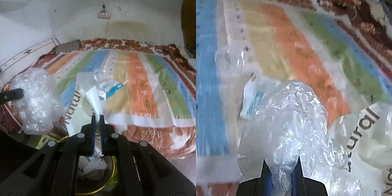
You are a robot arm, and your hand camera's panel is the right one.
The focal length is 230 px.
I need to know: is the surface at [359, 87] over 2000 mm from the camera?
No.

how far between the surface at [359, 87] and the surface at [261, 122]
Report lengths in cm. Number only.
58

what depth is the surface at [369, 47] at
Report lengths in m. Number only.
1.02

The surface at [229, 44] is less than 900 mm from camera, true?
Yes.

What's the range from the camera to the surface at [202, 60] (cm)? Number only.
51

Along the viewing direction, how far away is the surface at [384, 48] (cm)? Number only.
110

